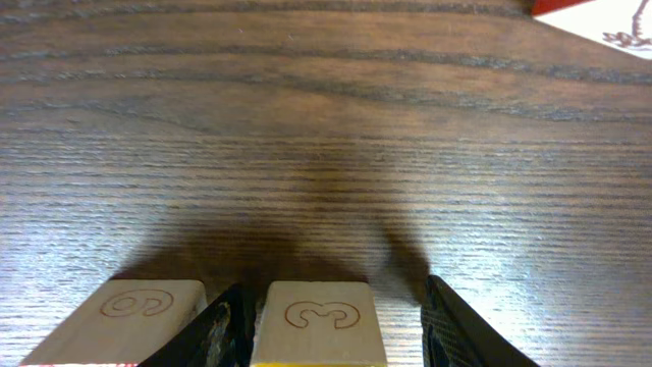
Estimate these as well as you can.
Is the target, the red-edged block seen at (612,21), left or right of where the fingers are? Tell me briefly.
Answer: Relative to my fingers, the red-edged block seen at (612,21) is on my right.
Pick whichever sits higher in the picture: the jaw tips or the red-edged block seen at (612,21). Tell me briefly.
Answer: In the picture, the red-edged block seen at (612,21) appears higher than the jaw tips.
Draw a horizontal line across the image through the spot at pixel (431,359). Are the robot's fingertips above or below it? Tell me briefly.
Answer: The robot's fingertips appear above the spot at pixel (431,359) in the image.
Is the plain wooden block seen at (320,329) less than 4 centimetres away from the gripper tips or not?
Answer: yes
